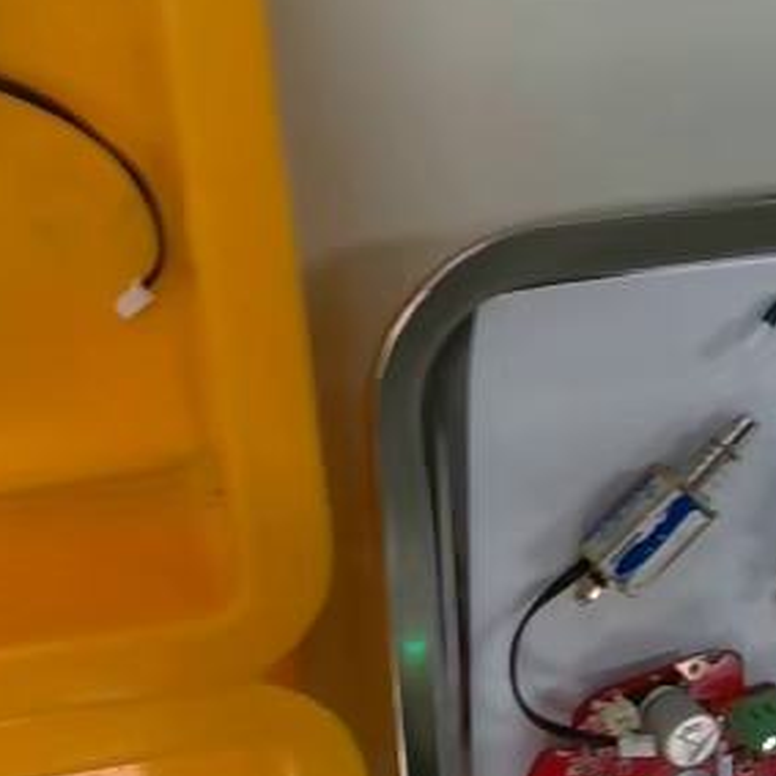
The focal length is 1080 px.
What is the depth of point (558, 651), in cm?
28.9
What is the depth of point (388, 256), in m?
0.248
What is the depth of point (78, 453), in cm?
25.6
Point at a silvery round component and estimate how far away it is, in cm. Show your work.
Position in the image: (684, 730)
Edges: (658, 748), (701, 705)
Size in the image = √((701 − 658)² + (748 − 705)²) = 61 px
Physical size ≈ 1.6 cm
Depth = focal length × physical size ÷ size in the image = 1080 × 1.6 ÷ 61 = 28.3 cm
